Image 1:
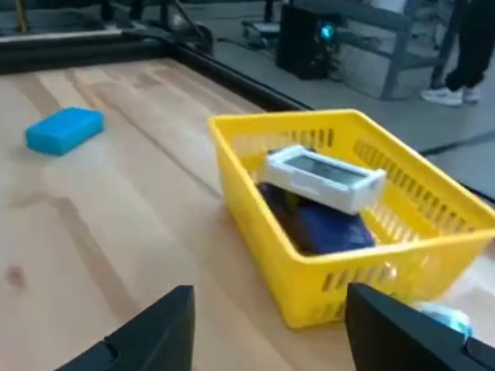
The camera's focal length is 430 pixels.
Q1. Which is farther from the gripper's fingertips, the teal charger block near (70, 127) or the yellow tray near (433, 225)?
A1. The teal charger block.

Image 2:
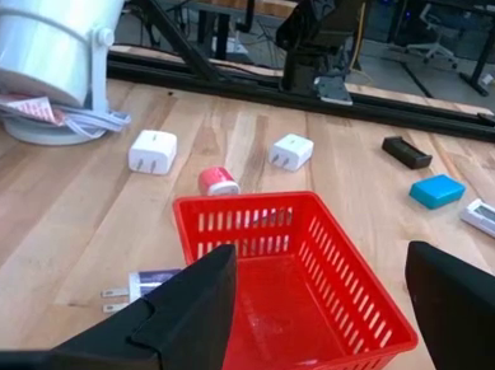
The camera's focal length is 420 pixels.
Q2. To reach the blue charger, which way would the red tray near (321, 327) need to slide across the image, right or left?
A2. Right.

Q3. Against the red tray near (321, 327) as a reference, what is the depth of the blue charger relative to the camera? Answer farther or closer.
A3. Farther.

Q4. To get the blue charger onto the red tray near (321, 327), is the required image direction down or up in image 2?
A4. Down.

